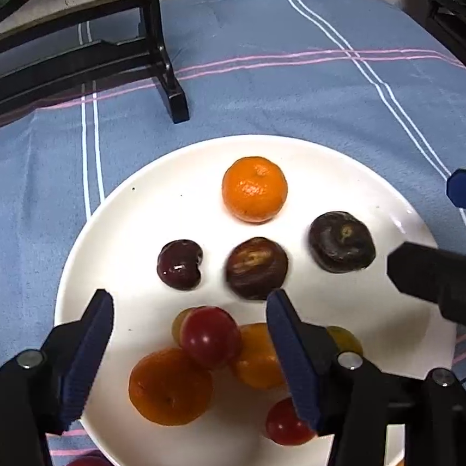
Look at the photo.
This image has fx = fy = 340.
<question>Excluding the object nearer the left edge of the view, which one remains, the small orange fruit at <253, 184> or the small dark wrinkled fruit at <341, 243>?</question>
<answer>the small dark wrinkled fruit</answer>
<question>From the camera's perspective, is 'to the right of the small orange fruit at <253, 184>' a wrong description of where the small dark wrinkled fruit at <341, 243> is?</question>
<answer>no</answer>
